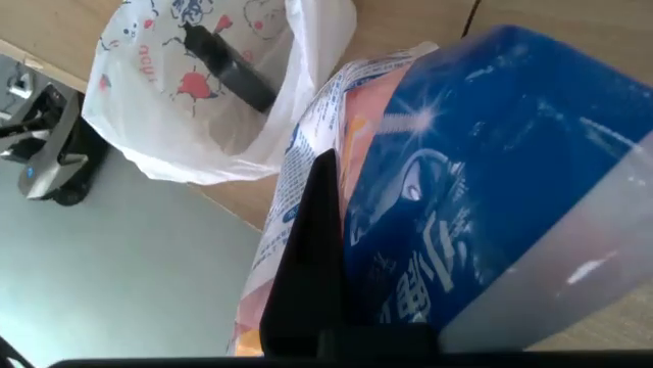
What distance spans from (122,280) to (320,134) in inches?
69.21

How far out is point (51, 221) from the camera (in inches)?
73.17

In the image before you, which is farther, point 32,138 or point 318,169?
point 32,138

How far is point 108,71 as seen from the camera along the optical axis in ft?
1.13

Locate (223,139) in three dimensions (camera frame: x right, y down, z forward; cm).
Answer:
(-14.7, -6.1, 48.0)

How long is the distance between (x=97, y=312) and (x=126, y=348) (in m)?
0.26

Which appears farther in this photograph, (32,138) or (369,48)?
(32,138)

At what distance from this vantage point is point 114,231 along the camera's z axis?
1.64 meters

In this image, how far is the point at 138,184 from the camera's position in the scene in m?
1.68

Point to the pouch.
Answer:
[480,204]

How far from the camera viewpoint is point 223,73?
0.40 m

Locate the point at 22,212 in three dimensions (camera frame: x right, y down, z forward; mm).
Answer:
(-1823, 180, 1988)

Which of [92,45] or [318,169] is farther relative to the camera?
[92,45]

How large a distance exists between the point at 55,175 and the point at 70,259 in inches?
17.18

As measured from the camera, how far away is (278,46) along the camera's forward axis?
0.50 metres

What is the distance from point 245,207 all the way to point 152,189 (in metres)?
1.40

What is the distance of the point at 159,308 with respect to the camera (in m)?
1.42

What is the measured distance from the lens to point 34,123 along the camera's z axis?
170.7cm
